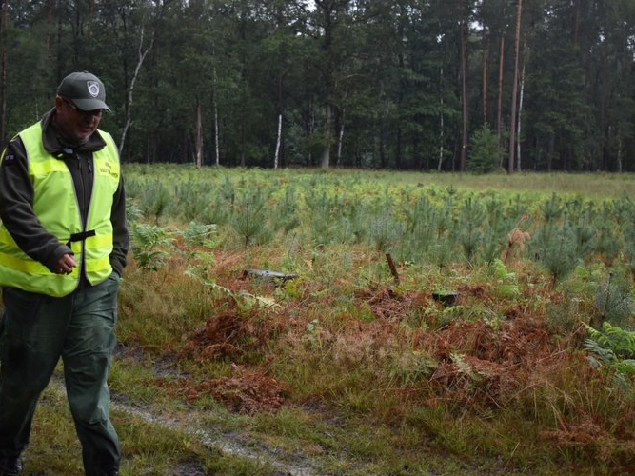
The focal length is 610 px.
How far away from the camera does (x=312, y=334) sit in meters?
5.49

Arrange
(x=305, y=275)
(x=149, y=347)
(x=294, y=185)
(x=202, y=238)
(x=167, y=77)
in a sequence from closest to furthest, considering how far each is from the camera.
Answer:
(x=149, y=347) < (x=305, y=275) < (x=202, y=238) < (x=294, y=185) < (x=167, y=77)

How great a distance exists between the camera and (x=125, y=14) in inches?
1603

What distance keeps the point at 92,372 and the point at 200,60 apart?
37.8m

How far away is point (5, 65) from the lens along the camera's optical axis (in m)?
28.1

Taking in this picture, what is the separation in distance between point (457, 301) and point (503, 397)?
5.69 ft

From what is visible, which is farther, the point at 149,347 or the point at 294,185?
the point at 294,185

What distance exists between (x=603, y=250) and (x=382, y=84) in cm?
4647

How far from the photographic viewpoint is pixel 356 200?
45.4 feet

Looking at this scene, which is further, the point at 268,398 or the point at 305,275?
the point at 305,275

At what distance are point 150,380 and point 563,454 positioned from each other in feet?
10.1

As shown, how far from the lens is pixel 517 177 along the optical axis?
2925cm

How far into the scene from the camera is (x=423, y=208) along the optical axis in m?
11.3

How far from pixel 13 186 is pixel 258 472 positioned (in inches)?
83.9

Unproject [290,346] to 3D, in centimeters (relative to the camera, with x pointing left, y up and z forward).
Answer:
(24, -96, 539)

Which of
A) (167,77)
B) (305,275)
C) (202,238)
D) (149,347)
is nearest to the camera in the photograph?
(149,347)

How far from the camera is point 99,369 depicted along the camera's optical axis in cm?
310

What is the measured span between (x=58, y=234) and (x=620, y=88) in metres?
55.3

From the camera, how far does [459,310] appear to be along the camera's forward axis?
5.80 m

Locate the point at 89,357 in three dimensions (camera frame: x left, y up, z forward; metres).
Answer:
(1.15, -0.60, 3.06)

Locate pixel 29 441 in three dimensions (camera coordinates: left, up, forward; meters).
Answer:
(1.72, -1.21, 3.60)

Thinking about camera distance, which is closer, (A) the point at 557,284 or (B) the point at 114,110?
(A) the point at 557,284

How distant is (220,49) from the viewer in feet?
136
